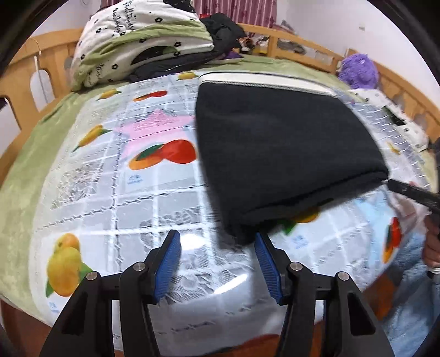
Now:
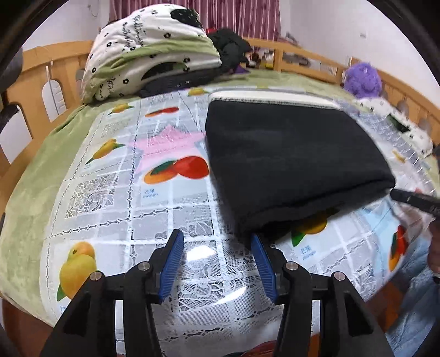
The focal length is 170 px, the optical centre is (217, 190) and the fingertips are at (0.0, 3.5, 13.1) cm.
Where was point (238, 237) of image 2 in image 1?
[227, 228]
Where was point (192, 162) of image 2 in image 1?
[180, 146]
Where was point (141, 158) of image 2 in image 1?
[127, 143]
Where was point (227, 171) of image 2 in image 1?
[216, 160]
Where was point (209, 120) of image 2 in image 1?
[198, 104]
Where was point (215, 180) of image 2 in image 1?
[203, 164]
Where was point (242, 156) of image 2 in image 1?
[232, 143]
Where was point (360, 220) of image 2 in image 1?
[354, 210]
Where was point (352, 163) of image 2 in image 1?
[348, 151]
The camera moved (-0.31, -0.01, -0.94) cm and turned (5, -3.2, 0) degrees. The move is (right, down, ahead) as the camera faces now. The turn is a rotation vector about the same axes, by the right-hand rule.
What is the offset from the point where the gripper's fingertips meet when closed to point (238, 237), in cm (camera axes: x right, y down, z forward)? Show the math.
Match in image 1: (227, 228)
Lens distortion: small
With the camera's turn undone = (227, 228) rotated by (-5, 3.2, 0) degrees = (237, 244)
Shift in y = 244 - 237 = 7 px, too small to triangulate
Depth ≈ 12.7 cm
Right of the camera = (x - centre x) · depth / focal length = (238 - 217) · 12.7 / 170 = 1.6 cm
Down from the camera = (y - centre y) · depth / focal length = (237 - 190) · 12.7 / 170 = 3.5 cm
From the fingertips = (right, down, depth) - fingertips = (1.6, 3.5, 12.7) - (0.0, 3.5, 13.1) = (1.6, 0.0, -0.4) cm
If I closed now, would that point be between the fingertips? yes
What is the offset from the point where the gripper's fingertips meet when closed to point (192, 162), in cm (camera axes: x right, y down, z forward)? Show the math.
Match in image 1: (180, 146)
Lens distortion: small
With the camera's turn undone = (180, 146) rotated by (-5, 3.2, 0) degrees = (190, 162)
Shift in x = 190 - 192 = -2 px, too small to triangulate
Depth ≈ 22.3 cm
Right of the camera = (x - centre x) · depth / focal length = (192 - 217) · 22.3 / 170 = -3.3 cm
Down from the camera = (y - centre y) · depth / focal length = (162 - 190) · 22.3 / 170 = -3.7 cm
From the fingertips = (right, down, depth) - fingertips = (-3.3, -3.7, 22.3) - (0.0, 3.5, 13.1) = (-3.3, -7.2, 9.2) cm
If I closed now, would that point be between the fingertips? no
